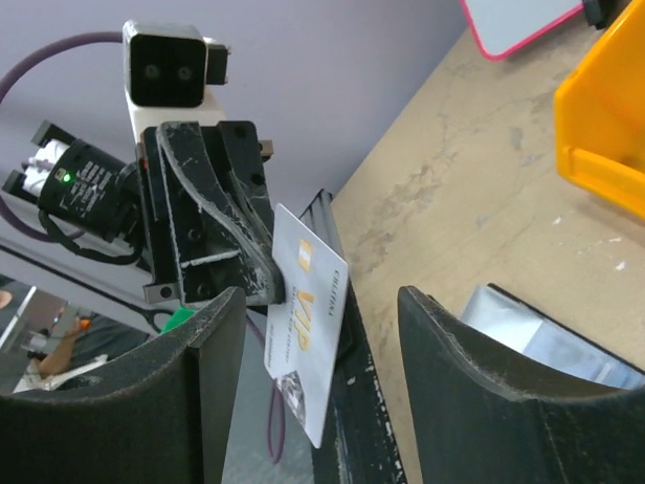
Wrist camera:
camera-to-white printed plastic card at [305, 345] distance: 0.174m.
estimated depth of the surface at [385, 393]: 0.438m.
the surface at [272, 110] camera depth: 0.732m.
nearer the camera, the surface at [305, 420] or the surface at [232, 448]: The surface at [305, 420].
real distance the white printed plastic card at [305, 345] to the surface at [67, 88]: 0.684m.
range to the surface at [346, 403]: 0.474m.
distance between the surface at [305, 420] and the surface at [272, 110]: 0.622m.
